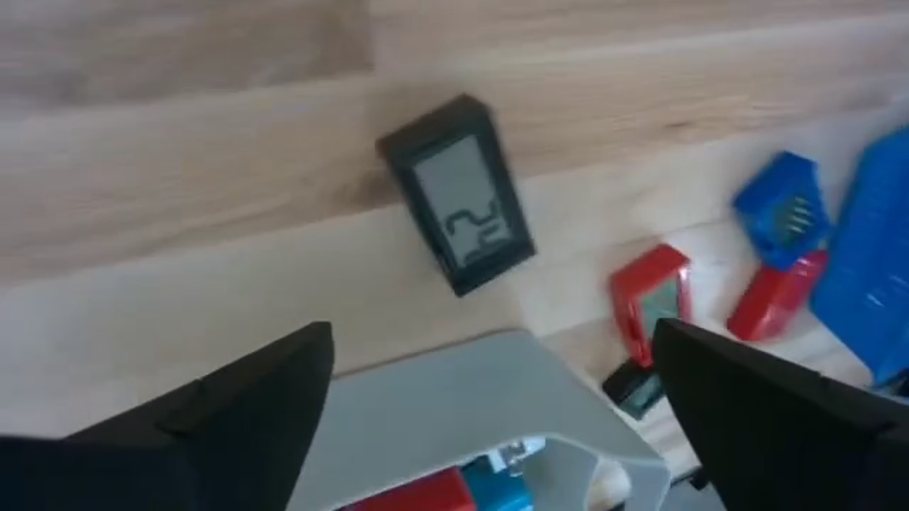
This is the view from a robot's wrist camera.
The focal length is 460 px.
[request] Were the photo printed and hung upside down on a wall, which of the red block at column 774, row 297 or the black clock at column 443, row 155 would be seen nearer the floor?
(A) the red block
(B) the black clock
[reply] (B) the black clock
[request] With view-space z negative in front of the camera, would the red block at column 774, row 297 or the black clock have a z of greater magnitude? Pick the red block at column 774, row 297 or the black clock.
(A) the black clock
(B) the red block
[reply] (B) the red block
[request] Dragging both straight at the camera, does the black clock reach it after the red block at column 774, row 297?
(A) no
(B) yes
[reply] (A) no
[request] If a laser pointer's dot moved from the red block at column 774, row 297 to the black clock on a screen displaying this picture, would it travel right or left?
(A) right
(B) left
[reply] (B) left
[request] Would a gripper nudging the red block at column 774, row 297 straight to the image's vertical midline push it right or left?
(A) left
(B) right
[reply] (A) left
